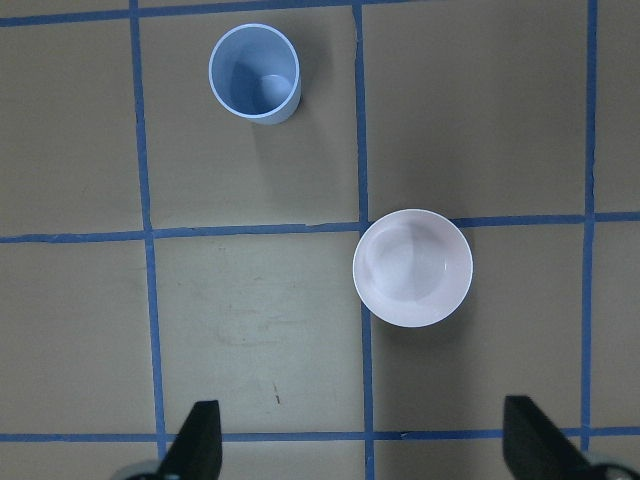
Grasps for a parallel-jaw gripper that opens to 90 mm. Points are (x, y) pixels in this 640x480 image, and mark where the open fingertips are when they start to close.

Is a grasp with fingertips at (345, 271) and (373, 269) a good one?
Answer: Yes

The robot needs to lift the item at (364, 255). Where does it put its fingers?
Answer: [[430, 267], [479, 271]]

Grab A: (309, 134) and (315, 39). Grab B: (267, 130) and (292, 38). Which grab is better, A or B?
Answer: B

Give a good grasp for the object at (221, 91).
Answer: [[213, 97], [305, 100]]

